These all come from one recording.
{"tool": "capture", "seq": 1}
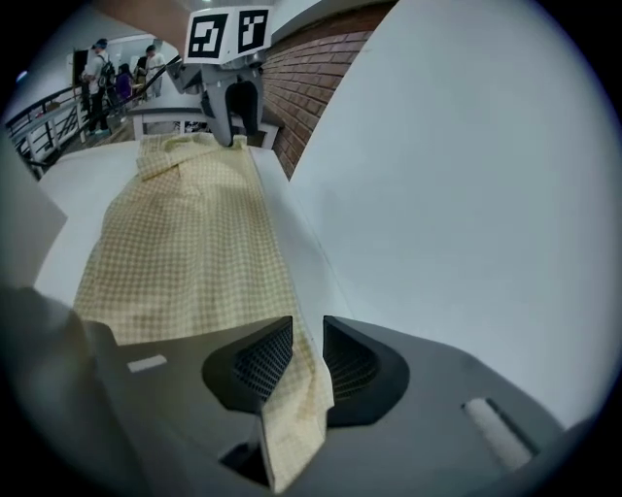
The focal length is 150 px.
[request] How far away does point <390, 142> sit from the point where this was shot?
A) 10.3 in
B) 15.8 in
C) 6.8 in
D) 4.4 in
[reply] D)
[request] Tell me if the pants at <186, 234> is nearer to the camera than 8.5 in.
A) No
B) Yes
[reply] B)
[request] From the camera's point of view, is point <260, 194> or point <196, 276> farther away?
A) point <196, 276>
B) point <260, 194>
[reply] B)
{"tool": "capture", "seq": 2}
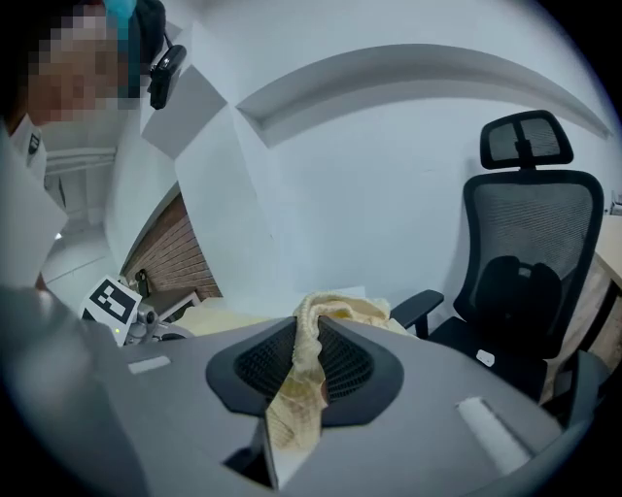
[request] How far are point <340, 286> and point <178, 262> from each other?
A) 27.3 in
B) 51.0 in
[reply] B)
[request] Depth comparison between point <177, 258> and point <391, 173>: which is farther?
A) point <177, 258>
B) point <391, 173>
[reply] A)
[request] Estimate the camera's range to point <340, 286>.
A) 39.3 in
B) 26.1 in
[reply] B)
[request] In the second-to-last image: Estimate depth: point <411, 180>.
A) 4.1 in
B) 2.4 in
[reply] A)
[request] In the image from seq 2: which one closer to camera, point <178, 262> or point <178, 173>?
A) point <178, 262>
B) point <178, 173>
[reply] B)
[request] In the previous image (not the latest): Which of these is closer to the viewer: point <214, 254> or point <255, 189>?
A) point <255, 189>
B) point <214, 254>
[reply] B)
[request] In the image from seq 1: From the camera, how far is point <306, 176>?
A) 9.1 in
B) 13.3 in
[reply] A)
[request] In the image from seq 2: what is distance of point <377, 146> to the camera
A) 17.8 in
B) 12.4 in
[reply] A)
